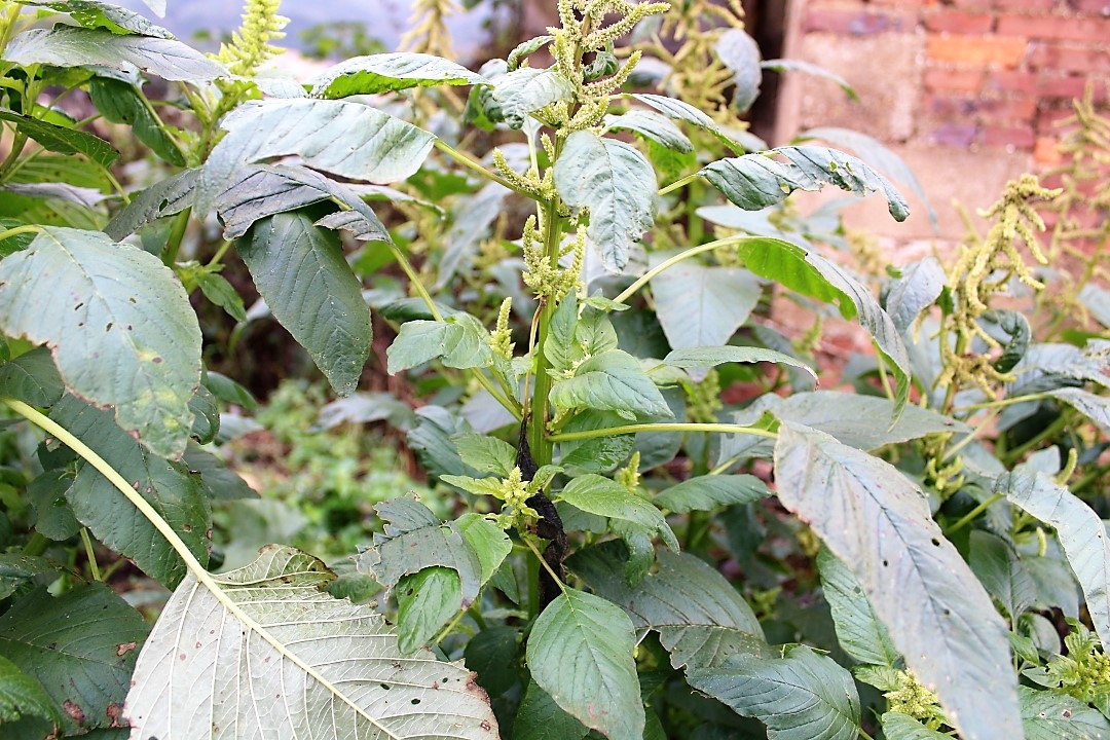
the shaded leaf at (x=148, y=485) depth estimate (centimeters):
59
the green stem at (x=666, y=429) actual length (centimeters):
13
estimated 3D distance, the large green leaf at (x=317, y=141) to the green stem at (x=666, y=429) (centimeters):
25
